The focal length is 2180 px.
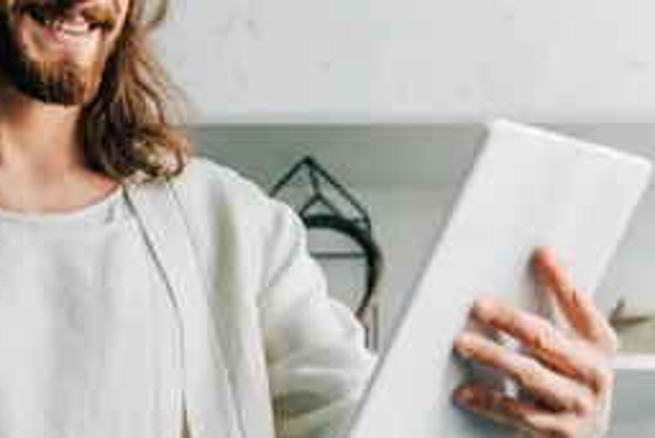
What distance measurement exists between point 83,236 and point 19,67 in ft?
0.53

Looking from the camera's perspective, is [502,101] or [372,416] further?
[502,101]

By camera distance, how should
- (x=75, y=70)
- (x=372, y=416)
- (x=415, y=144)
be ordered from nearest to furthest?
(x=372, y=416) → (x=75, y=70) → (x=415, y=144)

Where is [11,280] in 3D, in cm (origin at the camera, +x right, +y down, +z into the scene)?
(-27, 5, 184)

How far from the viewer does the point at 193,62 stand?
314 centimetres

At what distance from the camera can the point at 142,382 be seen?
1.83m

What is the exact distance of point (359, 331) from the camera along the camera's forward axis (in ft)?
6.49

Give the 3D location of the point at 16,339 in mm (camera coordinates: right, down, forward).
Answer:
(-259, 100, 1812)

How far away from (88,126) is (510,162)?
0.52m

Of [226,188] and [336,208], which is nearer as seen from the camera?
[226,188]

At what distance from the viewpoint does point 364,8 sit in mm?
3168

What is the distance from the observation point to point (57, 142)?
195 centimetres

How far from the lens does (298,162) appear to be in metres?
2.96

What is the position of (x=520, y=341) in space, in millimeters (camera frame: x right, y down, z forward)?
(143, 91, 1624)

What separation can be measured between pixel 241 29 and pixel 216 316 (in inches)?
51.8

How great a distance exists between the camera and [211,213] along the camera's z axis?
6.41 feet

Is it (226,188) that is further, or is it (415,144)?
(415,144)

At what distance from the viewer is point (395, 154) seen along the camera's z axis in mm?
2941

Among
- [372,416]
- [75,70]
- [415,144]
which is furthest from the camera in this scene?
[415,144]

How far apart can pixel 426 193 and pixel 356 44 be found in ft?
0.78

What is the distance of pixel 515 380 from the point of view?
162cm

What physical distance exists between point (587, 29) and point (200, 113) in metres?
0.63

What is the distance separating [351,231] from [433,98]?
0.91ft
